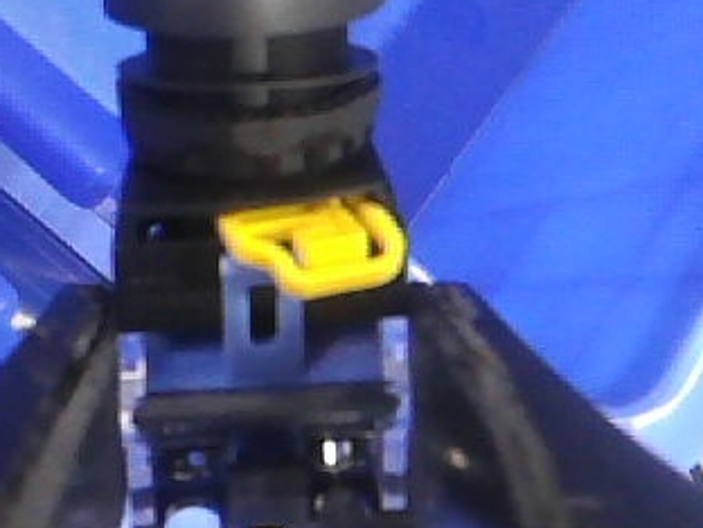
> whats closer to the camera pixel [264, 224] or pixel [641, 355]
pixel [264, 224]
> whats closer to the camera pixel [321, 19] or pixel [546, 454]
pixel [546, 454]
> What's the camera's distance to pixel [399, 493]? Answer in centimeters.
12.5
